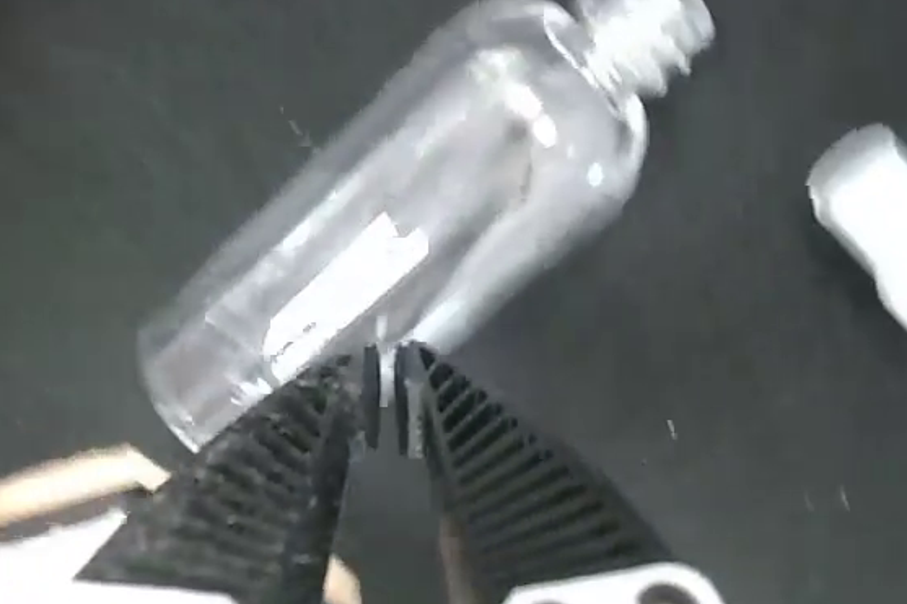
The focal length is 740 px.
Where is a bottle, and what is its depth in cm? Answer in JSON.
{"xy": [499, 150], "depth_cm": 14.5}
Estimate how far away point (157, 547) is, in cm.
8.5
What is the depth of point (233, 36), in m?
0.137
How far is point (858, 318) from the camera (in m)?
0.161
